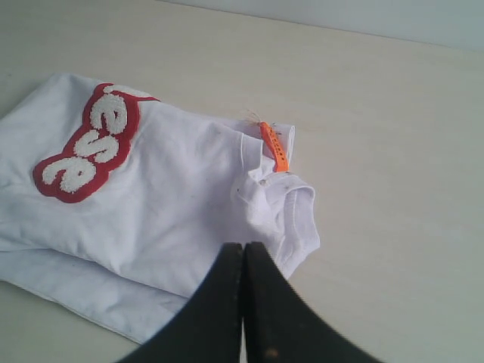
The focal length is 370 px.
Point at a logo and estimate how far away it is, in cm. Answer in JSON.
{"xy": [87, 144], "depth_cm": 36.4}
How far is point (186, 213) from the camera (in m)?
0.318
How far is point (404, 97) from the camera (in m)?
0.436
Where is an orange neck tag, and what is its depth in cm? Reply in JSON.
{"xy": [276, 147], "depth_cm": 35.2}
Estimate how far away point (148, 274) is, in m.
0.285
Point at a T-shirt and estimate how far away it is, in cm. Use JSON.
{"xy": [175, 197], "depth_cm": 32.7}
